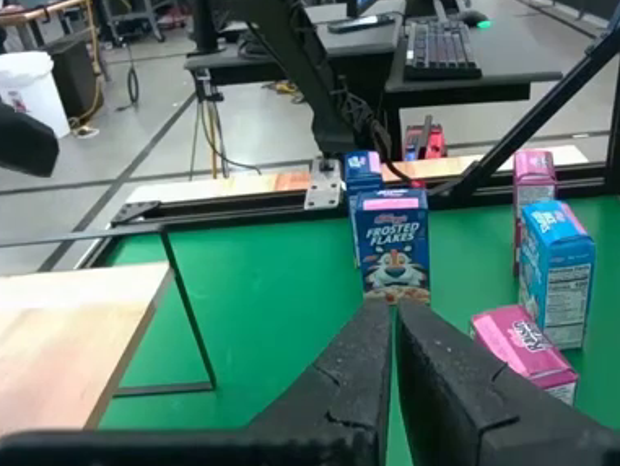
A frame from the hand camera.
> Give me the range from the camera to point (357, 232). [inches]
21.1 in.
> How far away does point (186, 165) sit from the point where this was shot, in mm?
3208 mm.
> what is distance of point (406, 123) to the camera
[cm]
222.0 cm.
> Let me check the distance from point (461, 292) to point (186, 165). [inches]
111.2 in.
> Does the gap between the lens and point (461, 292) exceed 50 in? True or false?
False.
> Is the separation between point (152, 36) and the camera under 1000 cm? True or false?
True.
